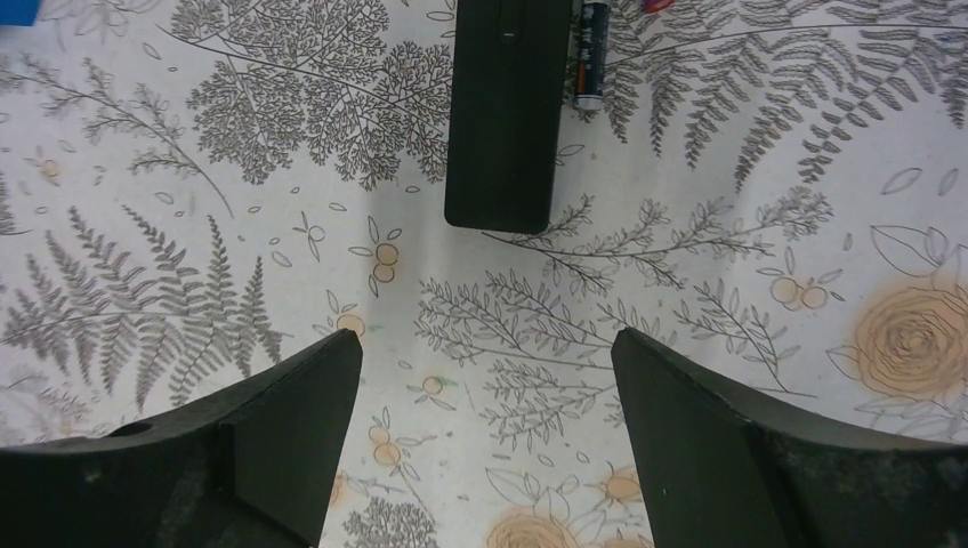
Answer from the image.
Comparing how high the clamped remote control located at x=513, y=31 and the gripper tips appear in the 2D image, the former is higher.
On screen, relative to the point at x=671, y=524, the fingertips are higher.
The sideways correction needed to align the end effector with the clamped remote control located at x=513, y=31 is 9 mm to the right.
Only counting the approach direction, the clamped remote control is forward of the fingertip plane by 86 mm.
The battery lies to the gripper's right.
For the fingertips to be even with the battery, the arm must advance 79 mm.
